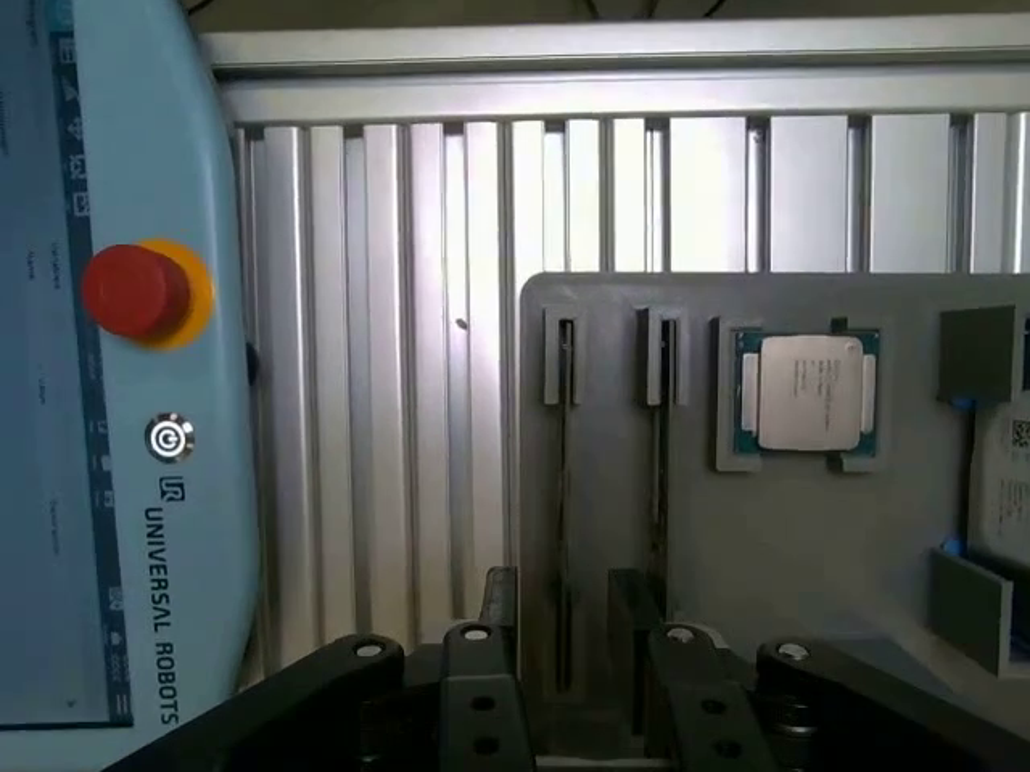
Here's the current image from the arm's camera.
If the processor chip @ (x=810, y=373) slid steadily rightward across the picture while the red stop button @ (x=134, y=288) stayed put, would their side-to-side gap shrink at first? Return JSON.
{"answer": "no"}

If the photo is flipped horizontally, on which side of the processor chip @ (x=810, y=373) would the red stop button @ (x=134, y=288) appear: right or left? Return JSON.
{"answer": "right"}

